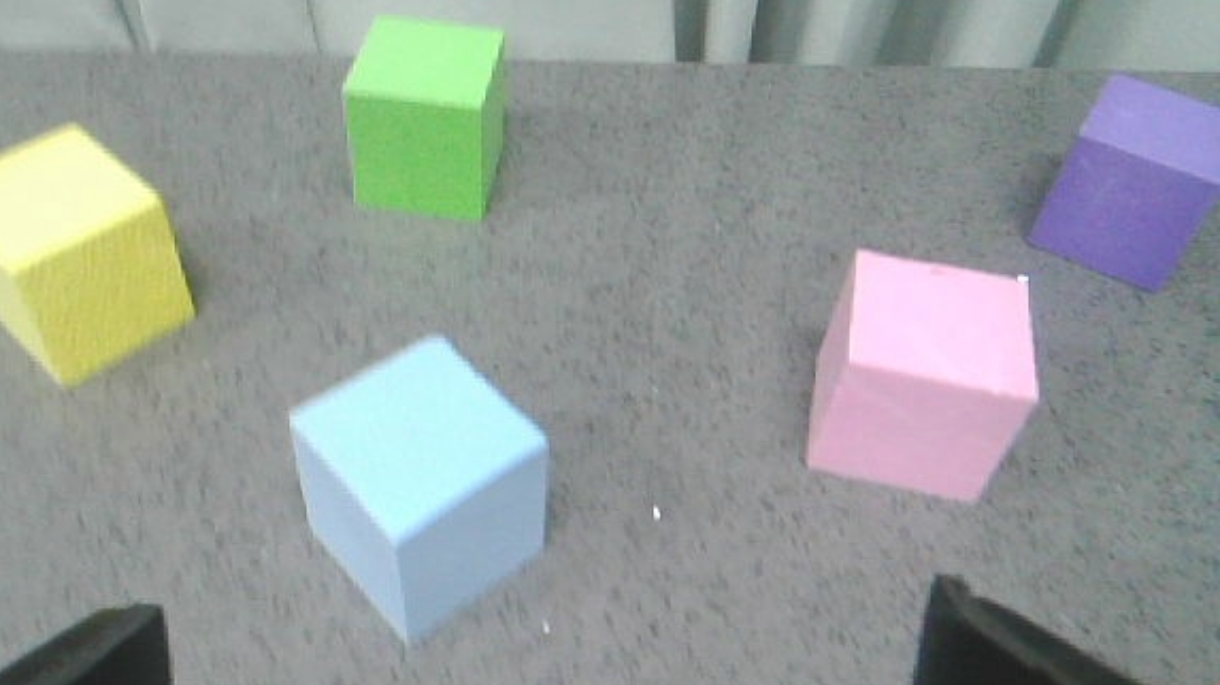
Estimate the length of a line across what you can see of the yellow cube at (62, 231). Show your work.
Actual span ≈ 8.8 cm
Endpoints: (19, 145), (125, 356)
Span in pixels = sqrt((125 - 19)^2 + (356 - 145)^2) = 236 px
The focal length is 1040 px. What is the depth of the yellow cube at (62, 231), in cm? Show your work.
Depth = focal length * actual span / span in pixels = 1040 * 8.8 / 236 = 38.8 cm
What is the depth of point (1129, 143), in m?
0.439
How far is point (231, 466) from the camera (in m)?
0.388
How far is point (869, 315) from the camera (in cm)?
36.7
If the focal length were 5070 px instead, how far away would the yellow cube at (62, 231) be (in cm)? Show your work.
Depth = focal length * actual span / span in pixels = 5070 * 8.8 / 236 = 189.1 cm
